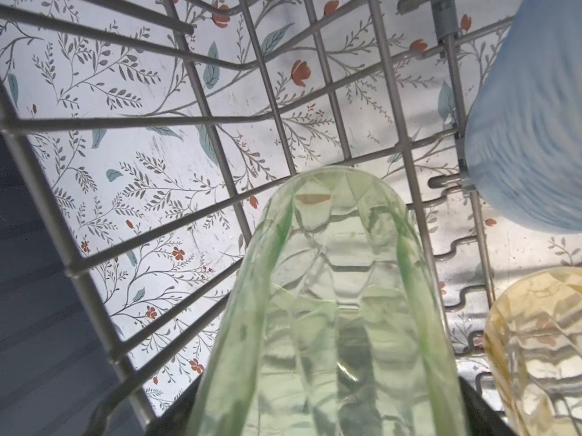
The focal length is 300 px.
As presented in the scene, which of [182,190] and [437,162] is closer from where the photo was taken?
[437,162]

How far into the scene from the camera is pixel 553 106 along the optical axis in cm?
5.5

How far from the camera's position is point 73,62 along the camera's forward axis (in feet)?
1.026

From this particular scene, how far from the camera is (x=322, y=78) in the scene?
210 millimetres

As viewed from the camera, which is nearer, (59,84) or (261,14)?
(261,14)

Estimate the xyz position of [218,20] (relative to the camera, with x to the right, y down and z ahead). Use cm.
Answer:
(-5.1, -13.7, 23.5)

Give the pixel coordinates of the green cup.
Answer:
(332, 326)

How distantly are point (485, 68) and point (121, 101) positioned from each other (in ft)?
0.980

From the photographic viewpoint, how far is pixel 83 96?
1.046 feet

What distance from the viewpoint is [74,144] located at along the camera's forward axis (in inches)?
13.50

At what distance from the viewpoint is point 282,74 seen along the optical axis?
0.222 metres

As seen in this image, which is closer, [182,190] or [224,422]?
[224,422]

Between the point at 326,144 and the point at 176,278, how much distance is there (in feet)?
0.687

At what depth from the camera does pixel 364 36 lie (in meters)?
0.191

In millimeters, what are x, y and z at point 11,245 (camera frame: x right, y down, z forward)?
(-336, 31, 418)

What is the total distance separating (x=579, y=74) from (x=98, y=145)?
37.0 centimetres

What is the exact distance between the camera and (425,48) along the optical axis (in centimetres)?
17.6

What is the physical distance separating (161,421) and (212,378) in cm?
1.7
